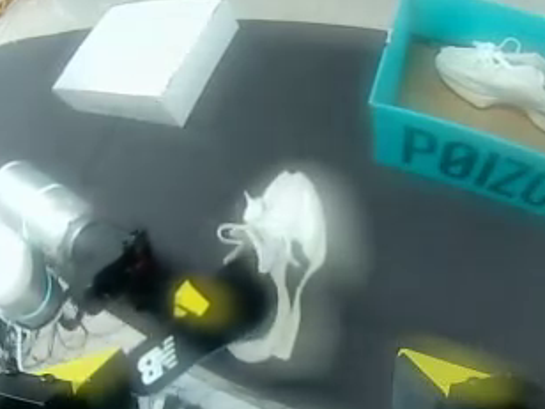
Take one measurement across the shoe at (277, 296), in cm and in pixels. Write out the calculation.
Physical size ≈ 25.6 cm
Opposite edges: (267, 186), (283, 359)
Size in pixels = √((283 - 267)² + (359 - 186)²) = 174 px
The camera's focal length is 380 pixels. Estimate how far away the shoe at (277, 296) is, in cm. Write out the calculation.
Depth = focal length · physical size / size in pixels = 380 · 25.6 / 174 = 55.9 cm
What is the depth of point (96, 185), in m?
0.75
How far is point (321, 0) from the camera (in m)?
1.77
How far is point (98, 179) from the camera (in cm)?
75.2
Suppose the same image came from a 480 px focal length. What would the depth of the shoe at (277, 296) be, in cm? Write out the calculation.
Depth = focal length · physical size / size in pixels = 480 · 25.6 / 174 = 70.6 cm
